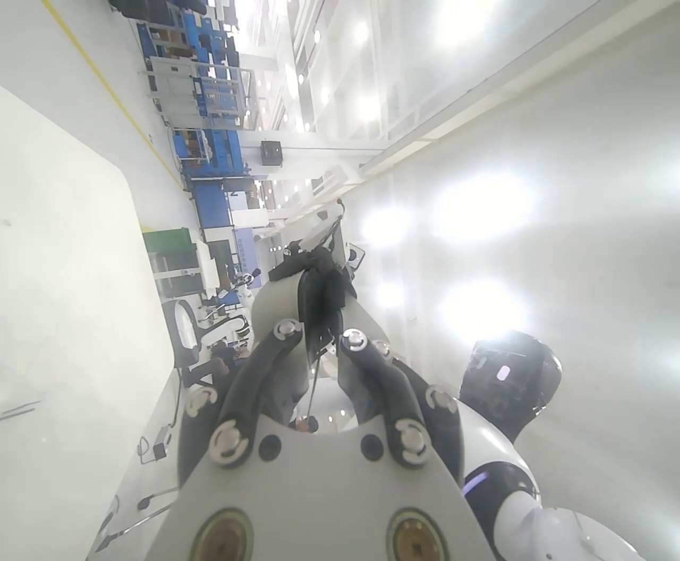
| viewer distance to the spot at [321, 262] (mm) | 133 |
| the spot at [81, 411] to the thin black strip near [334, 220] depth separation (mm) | 110 |
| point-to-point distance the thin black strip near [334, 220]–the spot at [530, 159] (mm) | 5331 |
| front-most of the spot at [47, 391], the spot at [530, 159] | spot at [47, 391] |
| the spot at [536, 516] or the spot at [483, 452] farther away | spot at [483, 452] |
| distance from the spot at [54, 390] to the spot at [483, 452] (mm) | 632 |
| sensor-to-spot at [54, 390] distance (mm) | 299 |
